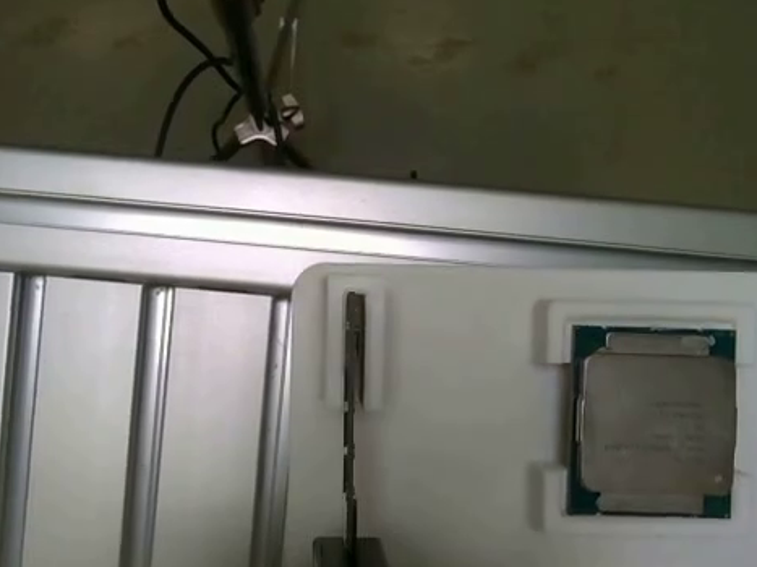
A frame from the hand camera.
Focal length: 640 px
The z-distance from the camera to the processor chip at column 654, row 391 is 6.7 inches.
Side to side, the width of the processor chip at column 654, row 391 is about 1.7 inches.
